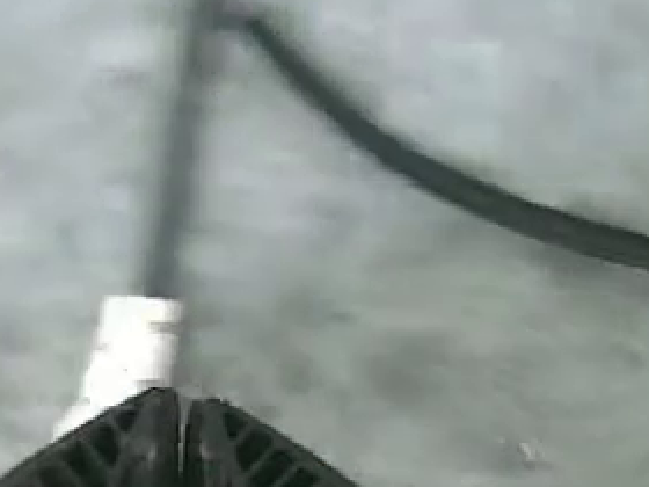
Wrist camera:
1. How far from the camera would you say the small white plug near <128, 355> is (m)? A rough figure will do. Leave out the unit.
0.14
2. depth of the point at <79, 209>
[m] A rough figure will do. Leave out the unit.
0.13
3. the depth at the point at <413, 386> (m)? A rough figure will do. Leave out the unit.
0.14
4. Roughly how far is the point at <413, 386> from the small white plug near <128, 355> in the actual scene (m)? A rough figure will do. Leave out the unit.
0.04
